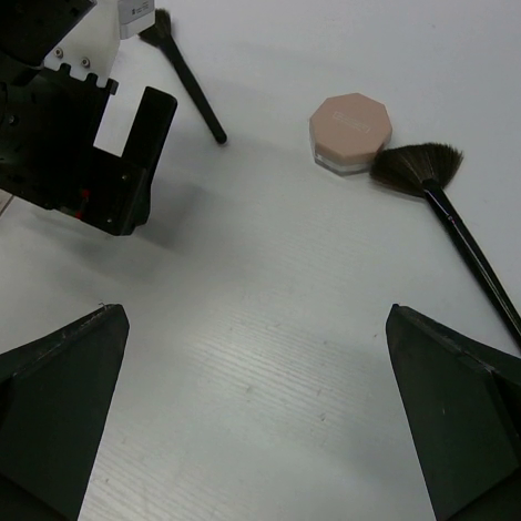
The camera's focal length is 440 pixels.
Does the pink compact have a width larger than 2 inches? yes
